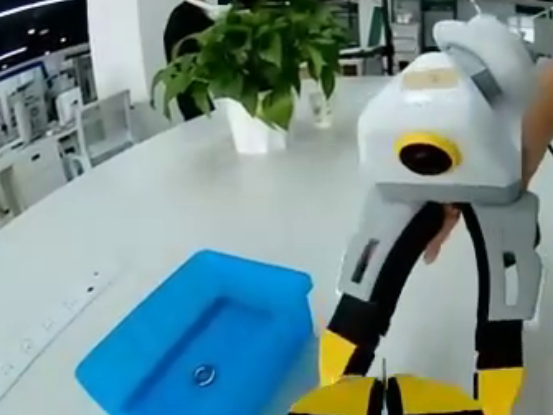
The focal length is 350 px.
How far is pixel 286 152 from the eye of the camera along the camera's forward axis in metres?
0.698

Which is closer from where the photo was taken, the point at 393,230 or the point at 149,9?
the point at 393,230

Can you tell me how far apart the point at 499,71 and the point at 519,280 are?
94 millimetres

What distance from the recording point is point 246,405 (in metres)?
0.198

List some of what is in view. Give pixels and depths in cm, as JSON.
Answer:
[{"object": "potted plant", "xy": [251, 70], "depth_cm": 58.5}]

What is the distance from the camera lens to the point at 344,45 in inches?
23.82

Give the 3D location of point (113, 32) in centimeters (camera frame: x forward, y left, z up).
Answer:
(278.2, 169.0, 160.8)

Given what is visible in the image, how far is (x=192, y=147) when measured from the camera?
89.0 centimetres

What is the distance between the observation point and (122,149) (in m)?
2.393

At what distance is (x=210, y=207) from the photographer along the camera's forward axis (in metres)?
0.527

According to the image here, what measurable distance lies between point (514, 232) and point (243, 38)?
1.920 feet

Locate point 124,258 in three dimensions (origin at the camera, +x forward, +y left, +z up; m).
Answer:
(0.440, 0.211, -0.065)

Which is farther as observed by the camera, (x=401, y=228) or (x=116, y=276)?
(x=116, y=276)

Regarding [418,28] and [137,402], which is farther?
[418,28]

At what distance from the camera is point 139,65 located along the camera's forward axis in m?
2.750

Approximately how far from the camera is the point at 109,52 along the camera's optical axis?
9.522 feet

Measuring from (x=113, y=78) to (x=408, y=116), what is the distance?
355.7 cm

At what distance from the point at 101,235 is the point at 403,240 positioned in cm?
50.2
